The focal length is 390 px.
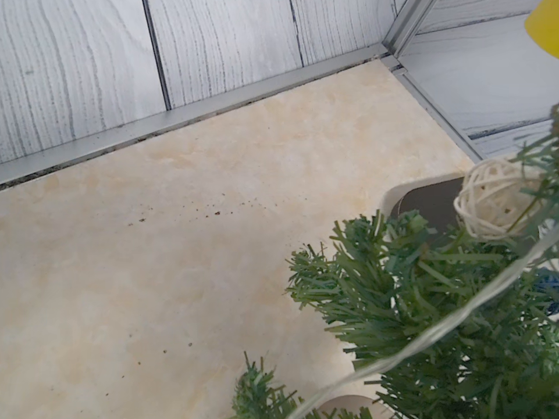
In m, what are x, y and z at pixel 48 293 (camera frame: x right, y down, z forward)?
(-0.195, 0.067, 0.299)

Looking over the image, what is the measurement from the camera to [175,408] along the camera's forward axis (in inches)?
11.53

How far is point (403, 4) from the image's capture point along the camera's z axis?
654 millimetres

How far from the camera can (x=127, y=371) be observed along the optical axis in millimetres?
293

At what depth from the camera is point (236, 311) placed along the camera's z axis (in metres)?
0.36

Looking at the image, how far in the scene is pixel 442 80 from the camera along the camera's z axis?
686mm

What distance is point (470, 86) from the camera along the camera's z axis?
66.2cm

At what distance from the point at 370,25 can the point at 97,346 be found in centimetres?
56.7

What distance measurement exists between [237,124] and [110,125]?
0.486 ft

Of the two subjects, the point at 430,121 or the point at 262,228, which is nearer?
the point at 262,228

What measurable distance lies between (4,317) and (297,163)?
0.34m

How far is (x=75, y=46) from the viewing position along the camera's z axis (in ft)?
1.09

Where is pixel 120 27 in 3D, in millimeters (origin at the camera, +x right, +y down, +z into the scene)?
(-144, -152, 350)

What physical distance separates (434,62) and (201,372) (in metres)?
0.59

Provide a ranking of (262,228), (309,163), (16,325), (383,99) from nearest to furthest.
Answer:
(16,325)
(262,228)
(309,163)
(383,99)

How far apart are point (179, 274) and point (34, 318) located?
12.7cm

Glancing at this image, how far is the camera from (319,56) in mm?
596

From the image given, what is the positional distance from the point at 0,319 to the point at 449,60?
2.249ft

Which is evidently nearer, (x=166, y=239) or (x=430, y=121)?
(x=166, y=239)

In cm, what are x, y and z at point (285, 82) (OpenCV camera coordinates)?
(0.4, -15.8, 55.4)

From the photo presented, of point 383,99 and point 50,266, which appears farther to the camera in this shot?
point 383,99

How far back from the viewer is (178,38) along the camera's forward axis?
404mm

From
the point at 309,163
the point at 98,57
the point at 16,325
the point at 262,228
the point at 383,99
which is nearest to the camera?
the point at 16,325
